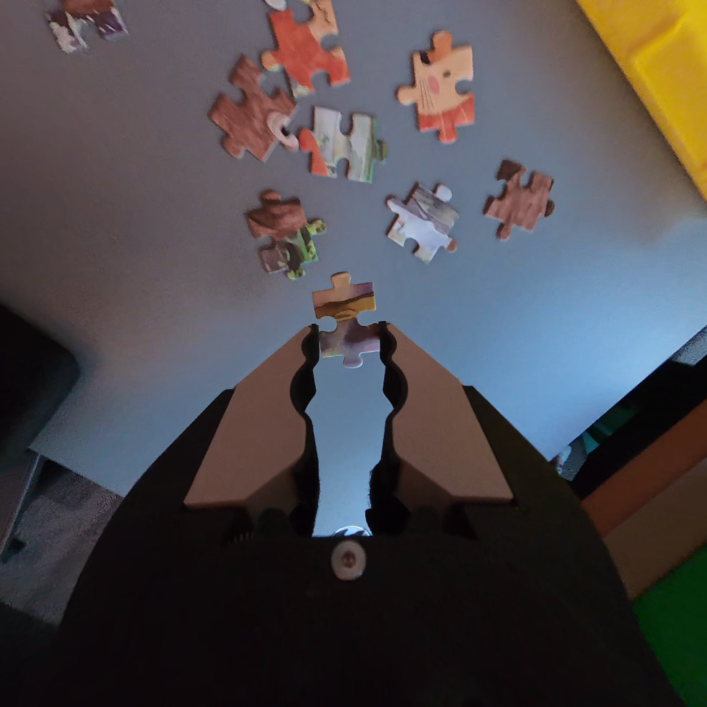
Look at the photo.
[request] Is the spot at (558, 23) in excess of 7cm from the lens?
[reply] Yes
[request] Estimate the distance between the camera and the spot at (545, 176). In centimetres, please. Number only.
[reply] 17.7
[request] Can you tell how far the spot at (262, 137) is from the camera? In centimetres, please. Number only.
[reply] 15.6
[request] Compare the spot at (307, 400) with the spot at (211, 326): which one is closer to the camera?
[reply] spot at (307, 400)
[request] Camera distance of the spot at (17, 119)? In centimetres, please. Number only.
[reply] 14.4
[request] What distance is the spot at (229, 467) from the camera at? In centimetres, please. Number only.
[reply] 7.0
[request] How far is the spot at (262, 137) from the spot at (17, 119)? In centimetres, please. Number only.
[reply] 11.5
